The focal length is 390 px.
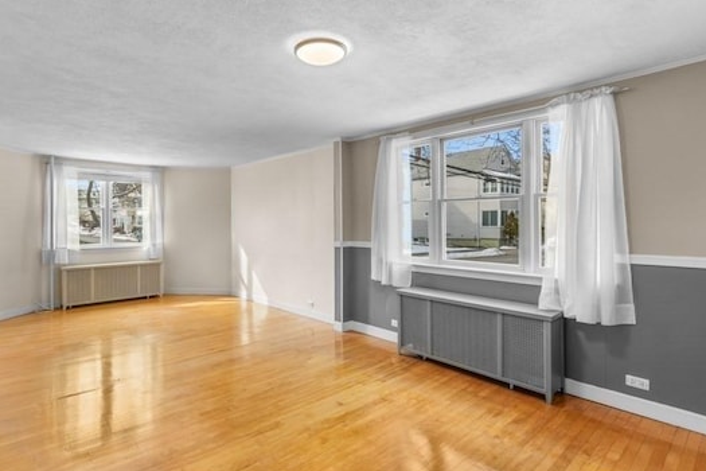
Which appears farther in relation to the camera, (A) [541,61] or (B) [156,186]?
(B) [156,186]

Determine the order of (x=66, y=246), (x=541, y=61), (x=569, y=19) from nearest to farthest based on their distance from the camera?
(x=569, y=19)
(x=541, y=61)
(x=66, y=246)

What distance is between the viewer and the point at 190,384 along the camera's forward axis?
342cm

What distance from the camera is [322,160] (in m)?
5.56

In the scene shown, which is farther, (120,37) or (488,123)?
(488,123)

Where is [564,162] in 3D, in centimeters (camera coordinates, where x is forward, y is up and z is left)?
(319, 59, -169)

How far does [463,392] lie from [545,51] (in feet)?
8.66

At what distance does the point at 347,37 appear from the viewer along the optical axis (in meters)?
2.33

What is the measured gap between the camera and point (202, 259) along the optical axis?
25.2ft

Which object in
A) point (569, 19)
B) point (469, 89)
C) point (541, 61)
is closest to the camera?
point (569, 19)

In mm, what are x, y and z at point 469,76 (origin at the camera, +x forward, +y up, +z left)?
(2978, 1200, -877)

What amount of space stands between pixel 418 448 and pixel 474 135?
294 cm

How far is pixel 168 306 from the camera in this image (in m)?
6.59

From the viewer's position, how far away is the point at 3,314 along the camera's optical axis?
18.2 ft

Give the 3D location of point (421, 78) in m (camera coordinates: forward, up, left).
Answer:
(3.02, 1.20, -0.52)

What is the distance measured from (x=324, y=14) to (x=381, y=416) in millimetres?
2650

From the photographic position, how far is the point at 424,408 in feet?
9.93

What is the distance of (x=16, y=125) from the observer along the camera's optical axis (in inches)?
169

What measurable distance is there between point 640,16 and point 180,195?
289 inches

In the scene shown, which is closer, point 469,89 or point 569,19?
point 569,19

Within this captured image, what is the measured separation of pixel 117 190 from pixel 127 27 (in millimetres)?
5847

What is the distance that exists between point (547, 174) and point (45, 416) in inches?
175

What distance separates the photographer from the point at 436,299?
3882mm
